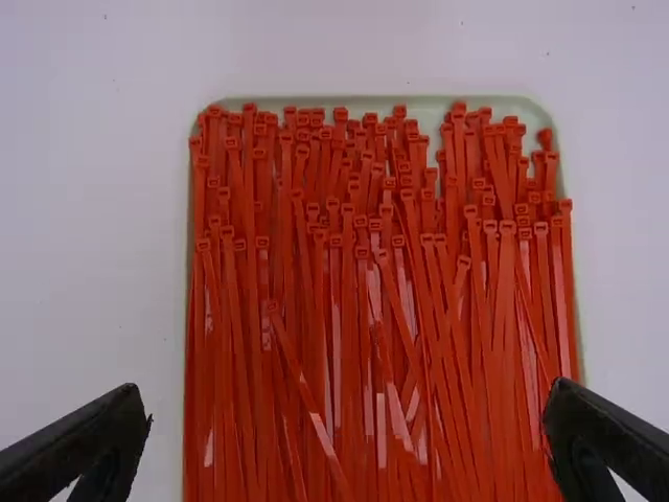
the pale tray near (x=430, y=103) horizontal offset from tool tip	63 mm right
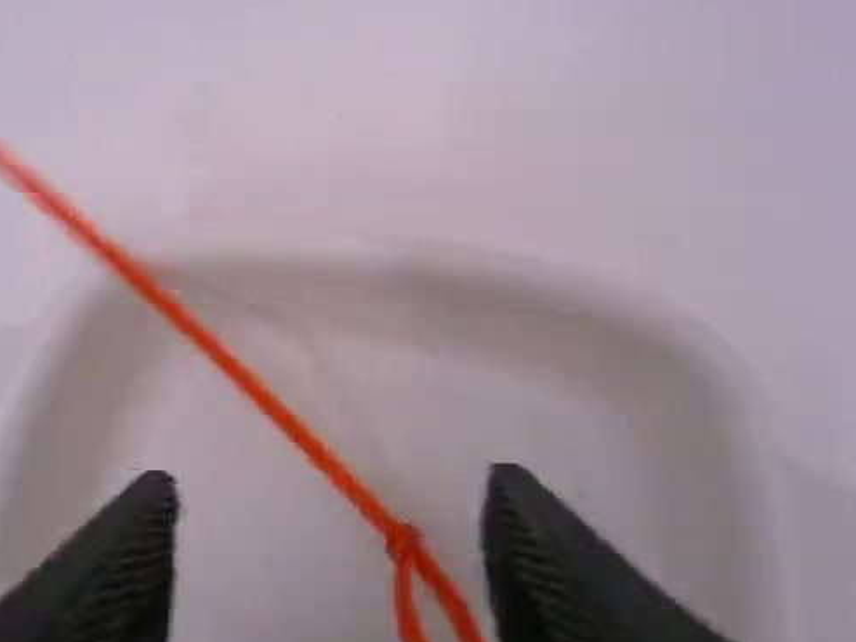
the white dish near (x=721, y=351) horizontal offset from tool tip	117 mm right
